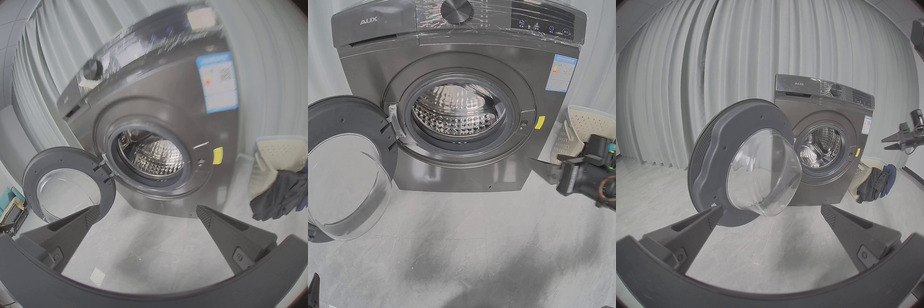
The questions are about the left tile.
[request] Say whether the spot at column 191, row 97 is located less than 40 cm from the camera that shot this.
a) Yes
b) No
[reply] a
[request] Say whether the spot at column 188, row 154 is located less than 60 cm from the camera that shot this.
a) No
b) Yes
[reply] b
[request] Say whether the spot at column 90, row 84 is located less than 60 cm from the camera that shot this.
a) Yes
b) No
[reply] a
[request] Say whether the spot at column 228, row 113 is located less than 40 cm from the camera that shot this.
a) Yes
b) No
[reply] a
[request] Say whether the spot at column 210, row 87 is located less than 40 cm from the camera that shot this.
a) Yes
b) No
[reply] a
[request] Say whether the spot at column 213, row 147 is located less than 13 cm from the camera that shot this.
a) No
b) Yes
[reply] a
